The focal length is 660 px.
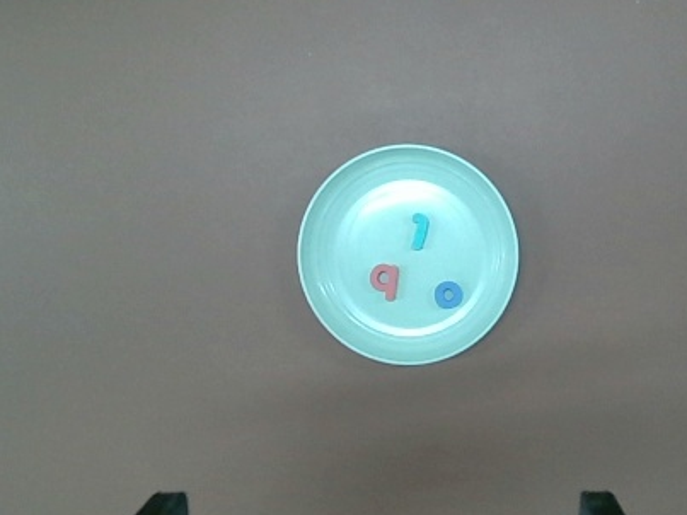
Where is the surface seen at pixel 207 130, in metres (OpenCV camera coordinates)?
(-0.125, -0.118, 0.634)

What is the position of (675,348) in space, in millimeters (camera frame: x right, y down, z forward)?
(310, 86, 582)

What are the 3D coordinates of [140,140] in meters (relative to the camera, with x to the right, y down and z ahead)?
(-0.187, -0.109, 0.644)

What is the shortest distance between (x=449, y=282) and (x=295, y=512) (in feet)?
0.879

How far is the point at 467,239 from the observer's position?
0.598 meters

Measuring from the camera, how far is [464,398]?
0.614 m

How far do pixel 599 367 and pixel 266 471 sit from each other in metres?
0.332

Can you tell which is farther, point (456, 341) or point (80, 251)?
point (80, 251)

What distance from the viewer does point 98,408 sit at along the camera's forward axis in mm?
667

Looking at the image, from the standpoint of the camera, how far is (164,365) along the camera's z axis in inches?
25.78

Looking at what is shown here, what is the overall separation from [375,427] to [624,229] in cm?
29.8

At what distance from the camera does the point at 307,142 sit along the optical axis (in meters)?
0.621

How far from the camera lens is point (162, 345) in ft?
2.145

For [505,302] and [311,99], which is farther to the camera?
[311,99]

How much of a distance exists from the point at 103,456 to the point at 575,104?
0.559 metres

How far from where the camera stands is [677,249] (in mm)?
576

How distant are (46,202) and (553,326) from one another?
491mm

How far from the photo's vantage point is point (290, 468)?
64.3 centimetres

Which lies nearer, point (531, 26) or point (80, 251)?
point (531, 26)

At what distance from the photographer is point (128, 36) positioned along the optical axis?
0.639 meters

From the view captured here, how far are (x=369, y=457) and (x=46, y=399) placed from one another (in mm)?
316
